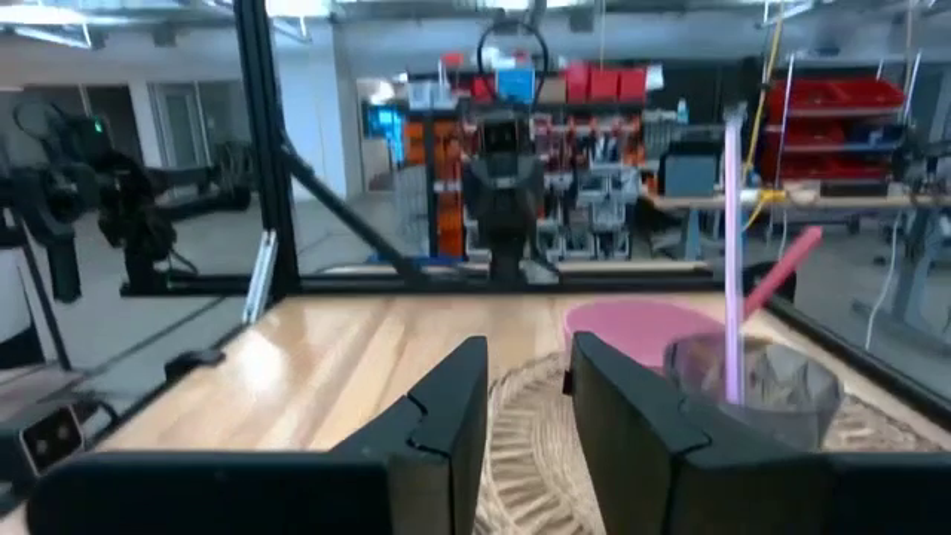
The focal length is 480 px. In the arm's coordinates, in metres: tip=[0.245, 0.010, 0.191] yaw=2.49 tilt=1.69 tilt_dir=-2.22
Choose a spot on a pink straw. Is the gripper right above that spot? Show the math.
Pink straw: at (807, 240)
Going straight down, the gripper lands: below the image
Gap right in the image ≈ 0.250 m
Gap up in the image ≈ 0.275 m
Image right, in the arm's axes = (cos(yaw), sin(yaw)) = (cos(2.49), sin(2.49)) = (-0.795, 0.606)
Image up, in the arm's axes = (-sin(yaw), cos(yaw)) = (-0.606, -0.795)
Move = gap right × image right + gap up × image up = 0.250 × (-0.795, 0.606) + 0.275 × (-0.606, -0.795) = (-0.365, -0.067) m
Target = tip + move = (0.245, 0.010) + (-0.365, -0.067) = (-0.120, -0.057) m
Distance to move = √((-0.365)² + (-0.067)²) = 0.371 m
Lined up (within 0.02 m)? 0.371 ≥ 0.02, so no
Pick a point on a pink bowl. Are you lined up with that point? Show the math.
Pink bowl: at (639, 324)
Going straight down, the gripper lands: below the image
Gap right in the image ≈ 0.149 m
Gap up in the image ≈ 0.363 m
Image right, in the arm's axes = (cos(yaw), sin(yaw)) = (cos(2.49), sin(2.49)) = (-0.795, 0.606)
Image up, in the arm's axes = (-sin(yaw), cos(yaw)) = (-0.606, -0.795)
Move = gap right × image right + gap up × image up = 0.149 × (-0.795, 0.606) + 0.363 × (-0.606, -0.795) = (-0.338, -0.198) m
Target = tip + move = (0.245, 0.010) + (-0.338, -0.198) = (-0.093, -0.188) m
Distance to move = √((-0.338)² + (-0.198)²) = 0.392 m
Lined up (within 0.02 m)? 0.392 ≥ 0.02, so no
